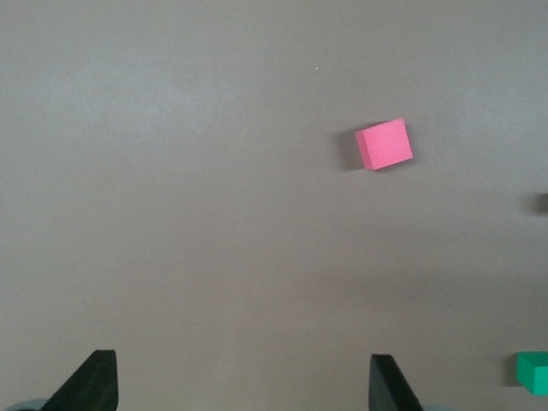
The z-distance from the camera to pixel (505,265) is 696 mm.
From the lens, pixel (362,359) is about 717 mm away.
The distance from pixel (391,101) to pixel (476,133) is 143 mm.
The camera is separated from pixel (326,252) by 695 mm.
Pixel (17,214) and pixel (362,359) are 617 mm apart.
